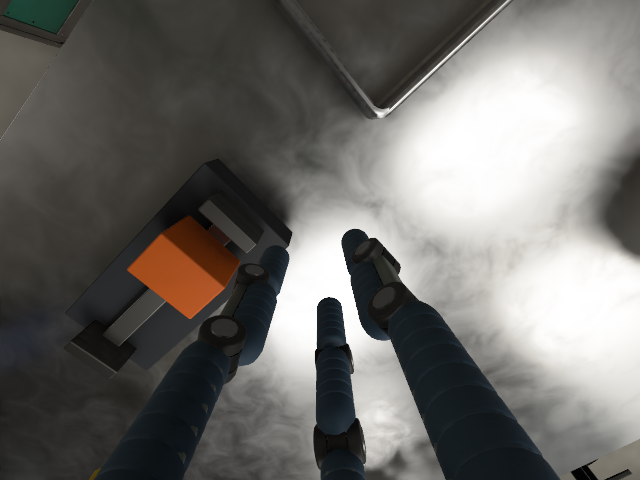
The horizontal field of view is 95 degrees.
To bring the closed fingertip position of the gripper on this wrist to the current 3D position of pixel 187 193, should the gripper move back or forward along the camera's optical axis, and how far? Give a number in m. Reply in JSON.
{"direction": "forward", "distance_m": 0.135}

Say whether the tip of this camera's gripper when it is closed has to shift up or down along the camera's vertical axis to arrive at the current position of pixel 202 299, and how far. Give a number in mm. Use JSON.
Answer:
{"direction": "down", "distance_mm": 31}

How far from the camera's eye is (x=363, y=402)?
0.489 meters

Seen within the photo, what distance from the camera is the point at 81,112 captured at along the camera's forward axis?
1.095 feet

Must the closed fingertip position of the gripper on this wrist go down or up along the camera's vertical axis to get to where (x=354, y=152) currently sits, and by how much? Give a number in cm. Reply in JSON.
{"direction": "up", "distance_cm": 12.5}

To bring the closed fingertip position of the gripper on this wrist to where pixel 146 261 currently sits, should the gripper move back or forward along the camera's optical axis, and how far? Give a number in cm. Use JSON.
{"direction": "forward", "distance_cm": 8.5}

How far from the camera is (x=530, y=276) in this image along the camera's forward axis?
0.406 metres

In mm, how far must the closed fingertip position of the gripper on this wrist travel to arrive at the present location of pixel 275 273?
33

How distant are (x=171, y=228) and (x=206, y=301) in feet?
0.233

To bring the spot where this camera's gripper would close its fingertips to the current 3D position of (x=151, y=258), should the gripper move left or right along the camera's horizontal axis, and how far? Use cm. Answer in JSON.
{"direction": "left", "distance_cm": 14.2}

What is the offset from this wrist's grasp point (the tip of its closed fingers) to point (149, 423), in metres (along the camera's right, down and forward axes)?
(-0.037, 0.017, -0.101)

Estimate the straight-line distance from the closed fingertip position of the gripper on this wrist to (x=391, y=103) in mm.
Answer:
198

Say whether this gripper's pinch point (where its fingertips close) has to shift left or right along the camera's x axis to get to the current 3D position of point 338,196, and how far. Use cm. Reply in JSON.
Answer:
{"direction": "right", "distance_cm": 2.3}

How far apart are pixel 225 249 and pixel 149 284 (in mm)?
75

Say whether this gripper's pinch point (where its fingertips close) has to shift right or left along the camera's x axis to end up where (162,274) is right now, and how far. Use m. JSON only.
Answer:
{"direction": "left", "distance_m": 0.136}

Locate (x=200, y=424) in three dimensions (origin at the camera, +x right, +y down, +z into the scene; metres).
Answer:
(-0.029, 0.044, 0.071)

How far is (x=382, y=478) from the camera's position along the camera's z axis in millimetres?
558

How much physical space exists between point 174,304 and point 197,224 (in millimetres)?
79

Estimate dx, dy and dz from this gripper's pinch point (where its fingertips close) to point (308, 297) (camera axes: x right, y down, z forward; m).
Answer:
(-0.016, 0.059, 0.253)

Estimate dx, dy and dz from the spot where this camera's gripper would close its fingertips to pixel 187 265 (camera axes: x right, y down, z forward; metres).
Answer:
(-0.113, -0.001, 0.086)
